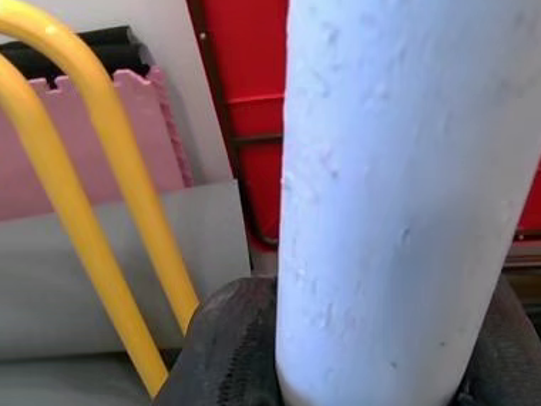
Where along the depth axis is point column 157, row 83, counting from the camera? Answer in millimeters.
Close to 878 millimeters.
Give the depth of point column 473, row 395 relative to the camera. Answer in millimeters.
Its depth is about 61 millimeters.
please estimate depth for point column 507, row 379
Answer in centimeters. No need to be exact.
6 centimeters, roughly.
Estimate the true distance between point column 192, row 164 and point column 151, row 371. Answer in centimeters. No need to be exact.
Best guess: 35 centimeters.
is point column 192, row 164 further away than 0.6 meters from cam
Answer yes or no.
yes
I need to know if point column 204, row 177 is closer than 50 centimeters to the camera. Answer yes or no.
no
